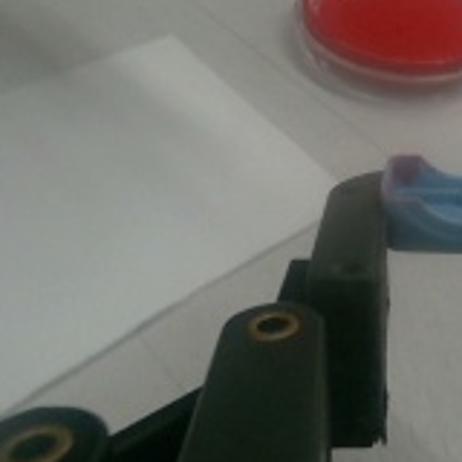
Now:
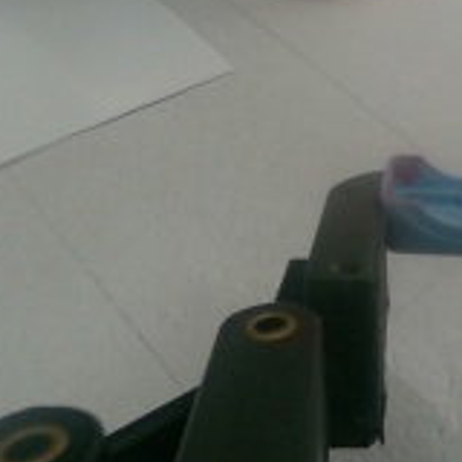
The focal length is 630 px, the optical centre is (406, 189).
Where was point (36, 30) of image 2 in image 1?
[149, 160]
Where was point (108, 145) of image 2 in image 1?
[238, 297]
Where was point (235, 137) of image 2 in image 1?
hidden
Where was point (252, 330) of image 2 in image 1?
on the gripper
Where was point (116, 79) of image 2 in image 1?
[236, 215]
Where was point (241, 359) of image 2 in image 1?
on the gripper
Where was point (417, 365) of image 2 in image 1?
out of view
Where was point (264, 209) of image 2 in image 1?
[407, 369]
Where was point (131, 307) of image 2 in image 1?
out of view
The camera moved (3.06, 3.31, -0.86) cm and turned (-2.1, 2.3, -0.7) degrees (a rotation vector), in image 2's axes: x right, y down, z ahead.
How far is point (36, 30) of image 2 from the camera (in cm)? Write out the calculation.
Same point in image 1: (149, 160)
Lens distortion: small
Corrected for the turn = (149, 160) rotated by (2.1, -2.3, 0.7) degrees = (119, 133)
Disparity in y = 133 - 30 = 103 px
Pixels from centre = 133 - 189 = -56 px
Depth = (focal length · move down - pixels from centre · move ahead) / disparity = (630 · 3.31 - (-56) · (-0.86)) / 103 = (2085.3 - 48.16) / 103 = 2037.14 / 103 = 19.8 cm
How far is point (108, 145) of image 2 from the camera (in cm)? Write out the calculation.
Same point in image 1: (238, 297)
Lens distortion: small
Corrected for the turn = (238, 297) rotated by (2.1, -2.3, 0.7) degrees = (210, 272)
Disparity in y = 272 - 145 = 127 px
Pixels from centre = 272 - 189 = 83 px
Depth = (focal length · move down - pixels from centre · move ahead) / disparity = (630 · 3.31 - 83 · (-0.86)) / 127 = (2085.3 - (-71.38)) / 127 = 2156.68 / 127 = 17.0 cm
